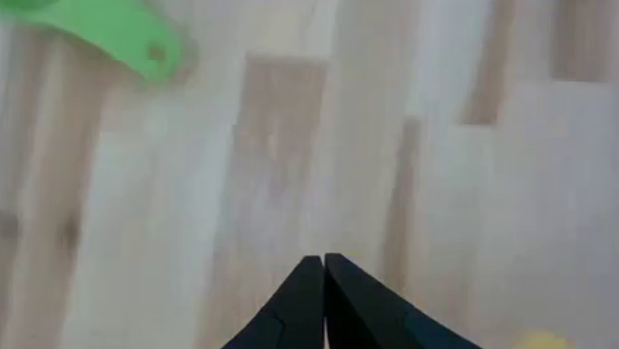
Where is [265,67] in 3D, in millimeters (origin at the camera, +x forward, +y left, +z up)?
(253, 26, 62)

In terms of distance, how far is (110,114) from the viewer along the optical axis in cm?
26.7

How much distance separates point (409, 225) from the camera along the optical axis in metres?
0.230

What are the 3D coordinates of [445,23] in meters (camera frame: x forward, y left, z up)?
(0.238, -0.072, 0.080)

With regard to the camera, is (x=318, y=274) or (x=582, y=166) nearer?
(x=318, y=274)

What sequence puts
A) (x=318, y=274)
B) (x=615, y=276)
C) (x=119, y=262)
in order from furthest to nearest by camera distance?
1. (x=119, y=262)
2. (x=615, y=276)
3. (x=318, y=274)

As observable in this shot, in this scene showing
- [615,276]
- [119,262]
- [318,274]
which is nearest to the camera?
[318,274]

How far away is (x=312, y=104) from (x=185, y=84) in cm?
8.0

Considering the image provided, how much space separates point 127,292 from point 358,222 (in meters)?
0.146

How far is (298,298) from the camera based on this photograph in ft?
0.254

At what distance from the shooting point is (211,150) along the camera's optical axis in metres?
0.254

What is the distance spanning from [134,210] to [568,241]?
238mm

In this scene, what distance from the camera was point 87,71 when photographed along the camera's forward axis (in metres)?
0.273

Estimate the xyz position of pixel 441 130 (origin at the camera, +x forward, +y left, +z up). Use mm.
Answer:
(233, -69, 23)

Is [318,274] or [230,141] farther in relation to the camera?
[230,141]

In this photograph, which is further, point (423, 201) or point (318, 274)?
point (423, 201)

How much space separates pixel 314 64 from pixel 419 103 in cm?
6.1

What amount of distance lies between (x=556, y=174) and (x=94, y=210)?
262 millimetres

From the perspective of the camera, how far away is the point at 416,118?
0.236 meters

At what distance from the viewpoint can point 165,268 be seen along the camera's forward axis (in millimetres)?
251

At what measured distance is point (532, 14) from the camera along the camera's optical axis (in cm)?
23.1

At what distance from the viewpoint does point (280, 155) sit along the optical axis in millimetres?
246

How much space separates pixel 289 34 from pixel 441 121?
9.8cm
